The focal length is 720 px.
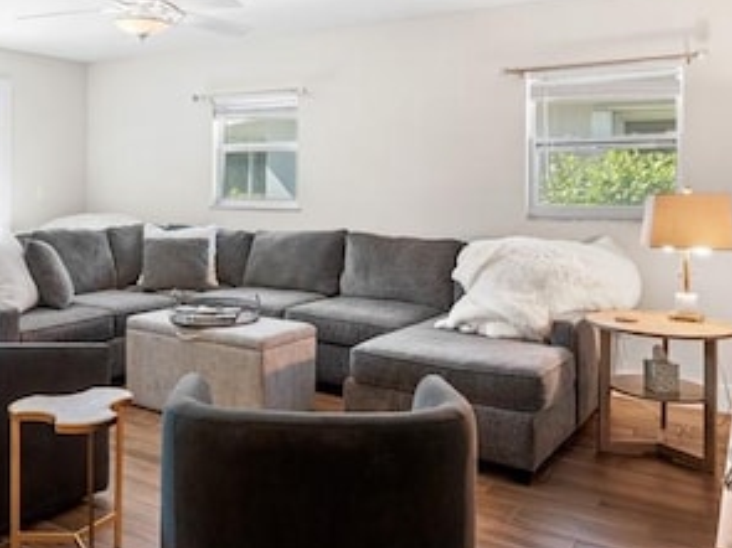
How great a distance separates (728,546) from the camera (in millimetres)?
1712

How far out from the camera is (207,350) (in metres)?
3.60

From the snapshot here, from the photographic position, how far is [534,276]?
12.1ft

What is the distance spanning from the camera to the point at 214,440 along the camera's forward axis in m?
1.53

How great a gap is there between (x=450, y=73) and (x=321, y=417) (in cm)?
370

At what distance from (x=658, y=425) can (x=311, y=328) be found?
1.82m

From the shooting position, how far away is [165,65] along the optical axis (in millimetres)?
5900

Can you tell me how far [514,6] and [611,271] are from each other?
1.77m

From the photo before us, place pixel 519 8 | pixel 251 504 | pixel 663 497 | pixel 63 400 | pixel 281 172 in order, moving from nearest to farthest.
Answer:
1. pixel 251 504
2. pixel 63 400
3. pixel 663 497
4. pixel 519 8
5. pixel 281 172

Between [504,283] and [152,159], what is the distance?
3.60 meters

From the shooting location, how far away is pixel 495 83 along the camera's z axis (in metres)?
4.62

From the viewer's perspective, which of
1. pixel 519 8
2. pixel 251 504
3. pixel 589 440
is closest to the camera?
pixel 251 504

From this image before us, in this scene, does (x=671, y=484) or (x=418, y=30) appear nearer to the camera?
(x=671, y=484)

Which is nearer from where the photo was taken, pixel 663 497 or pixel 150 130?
pixel 663 497

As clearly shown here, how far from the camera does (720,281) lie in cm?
419

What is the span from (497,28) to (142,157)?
10.6 feet

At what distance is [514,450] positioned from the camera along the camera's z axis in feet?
10.3

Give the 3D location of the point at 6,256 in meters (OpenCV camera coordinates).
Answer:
(-2.15, -0.11, 4.13)

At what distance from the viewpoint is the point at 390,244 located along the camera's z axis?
187 inches

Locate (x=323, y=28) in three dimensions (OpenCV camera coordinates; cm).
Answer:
(-32, -181, 514)

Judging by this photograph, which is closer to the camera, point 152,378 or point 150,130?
point 152,378

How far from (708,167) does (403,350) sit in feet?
6.86

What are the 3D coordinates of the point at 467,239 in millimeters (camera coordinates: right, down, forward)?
(641, -245, 4801)
